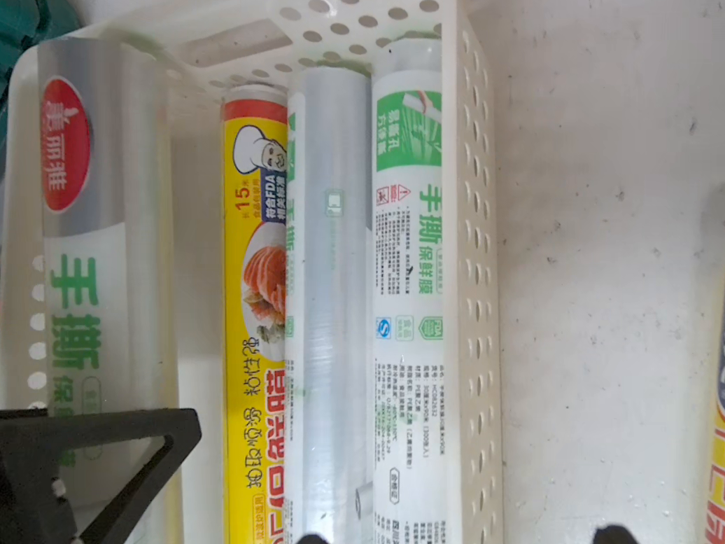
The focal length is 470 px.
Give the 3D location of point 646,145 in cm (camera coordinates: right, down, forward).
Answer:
(12.9, -5.4, 19.8)

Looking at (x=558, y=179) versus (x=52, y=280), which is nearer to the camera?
(x=558, y=179)

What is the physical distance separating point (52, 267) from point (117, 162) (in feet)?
0.172

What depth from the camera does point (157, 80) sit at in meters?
0.253

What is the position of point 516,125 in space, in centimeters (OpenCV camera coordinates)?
(7.8, -6.8, 22.9)

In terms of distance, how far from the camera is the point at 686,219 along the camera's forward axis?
0.186 meters

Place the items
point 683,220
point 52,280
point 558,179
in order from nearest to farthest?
point 683,220 → point 558,179 → point 52,280

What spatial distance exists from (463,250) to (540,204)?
0.069 m

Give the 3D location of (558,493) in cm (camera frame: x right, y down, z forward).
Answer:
(9.2, 9.6, 20.2)

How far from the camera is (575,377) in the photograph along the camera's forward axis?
0.203 m

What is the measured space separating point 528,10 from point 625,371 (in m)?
0.172

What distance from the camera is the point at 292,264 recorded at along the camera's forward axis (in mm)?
239

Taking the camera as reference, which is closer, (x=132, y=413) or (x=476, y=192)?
(x=476, y=192)

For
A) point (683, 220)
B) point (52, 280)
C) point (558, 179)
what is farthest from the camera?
point (52, 280)

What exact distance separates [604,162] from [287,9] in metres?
0.156

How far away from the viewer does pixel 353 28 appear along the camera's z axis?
223 mm

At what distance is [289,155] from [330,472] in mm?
144

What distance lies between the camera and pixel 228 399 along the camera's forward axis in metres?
0.260

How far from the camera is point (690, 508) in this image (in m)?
0.175

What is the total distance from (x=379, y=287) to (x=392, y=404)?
4.8 cm

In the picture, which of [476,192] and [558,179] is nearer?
[476,192]

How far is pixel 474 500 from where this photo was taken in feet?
0.575

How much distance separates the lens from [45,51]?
24.9 cm
